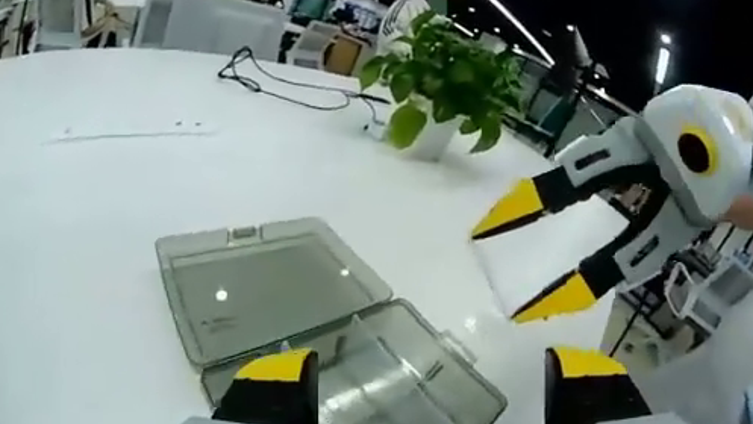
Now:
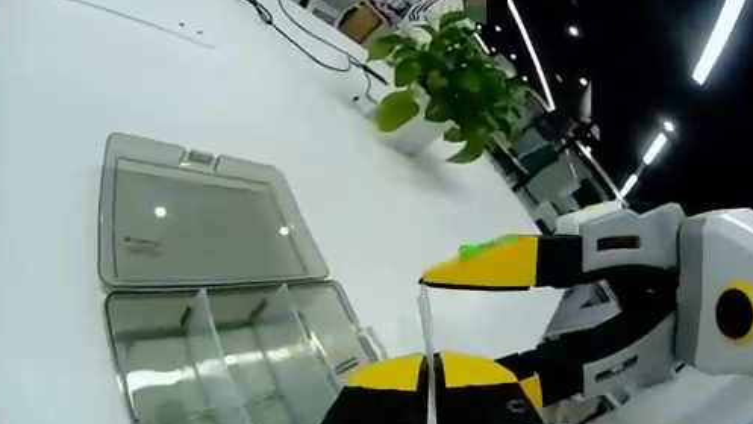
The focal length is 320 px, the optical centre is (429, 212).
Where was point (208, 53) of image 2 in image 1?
[213, 139]
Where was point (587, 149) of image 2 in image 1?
[600, 90]
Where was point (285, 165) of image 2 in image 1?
[322, 212]
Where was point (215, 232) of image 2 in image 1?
[280, 292]
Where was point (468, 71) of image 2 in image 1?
[457, 64]
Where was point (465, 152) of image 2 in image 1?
[484, 138]
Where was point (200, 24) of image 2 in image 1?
[196, 117]
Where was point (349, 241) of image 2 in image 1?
[404, 259]
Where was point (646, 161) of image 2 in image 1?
[658, 80]
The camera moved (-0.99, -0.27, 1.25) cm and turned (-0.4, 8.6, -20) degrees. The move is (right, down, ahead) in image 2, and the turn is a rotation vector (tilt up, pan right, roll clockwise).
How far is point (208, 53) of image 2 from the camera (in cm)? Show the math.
In image 1: (213, 139)
Lens distortion: too large to triangulate
Estimated depth ~ 30.9 cm
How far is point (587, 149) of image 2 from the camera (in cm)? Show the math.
In image 1: (600, 90)
Lens distortion: too large to triangulate
Estimated depth ~ 518.8 cm
